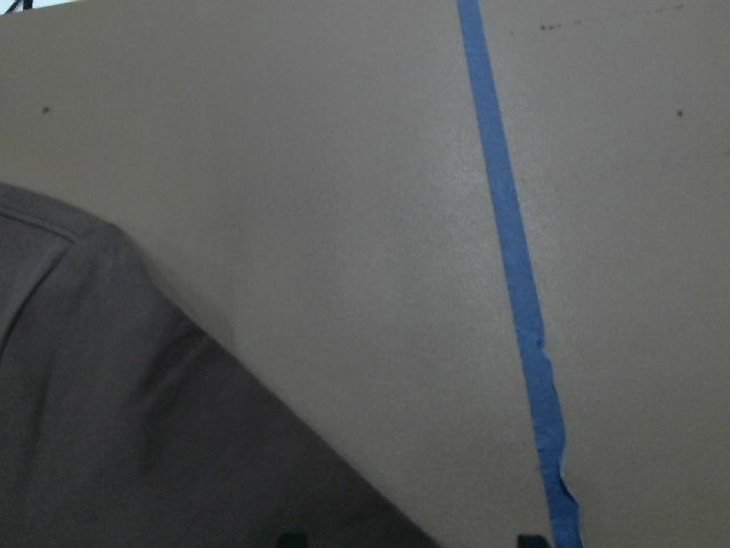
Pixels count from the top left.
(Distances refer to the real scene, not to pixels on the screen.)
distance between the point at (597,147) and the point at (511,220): 4.9 cm
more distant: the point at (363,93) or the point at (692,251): The point at (363,93)
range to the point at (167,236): 22.9 cm
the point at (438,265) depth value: 20.7 cm
